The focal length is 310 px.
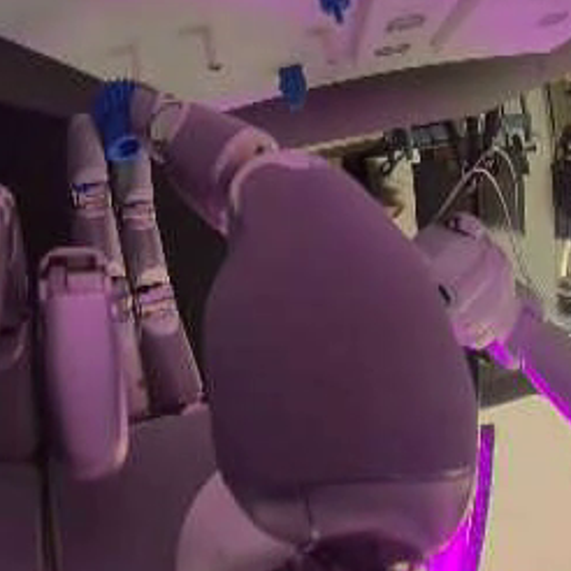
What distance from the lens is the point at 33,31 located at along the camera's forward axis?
0.283 feet

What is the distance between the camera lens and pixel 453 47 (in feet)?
0.69

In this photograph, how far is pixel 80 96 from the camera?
16.9 centimetres

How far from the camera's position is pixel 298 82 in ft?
0.70

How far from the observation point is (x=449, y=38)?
0.19 metres

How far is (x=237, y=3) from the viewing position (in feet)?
0.40

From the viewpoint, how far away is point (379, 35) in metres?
0.18

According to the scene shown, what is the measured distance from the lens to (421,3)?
0.14 m

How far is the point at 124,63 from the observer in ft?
0.47

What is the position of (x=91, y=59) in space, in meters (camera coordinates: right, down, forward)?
(-0.100, -0.097, 0.126)
